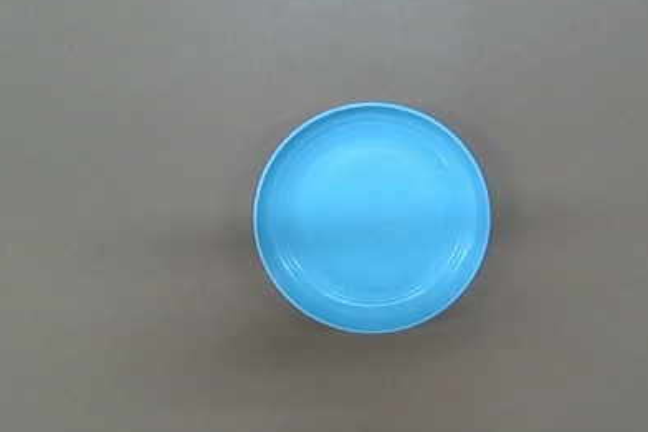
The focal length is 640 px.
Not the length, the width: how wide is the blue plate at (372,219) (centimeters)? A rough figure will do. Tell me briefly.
Probably around 20 cm.

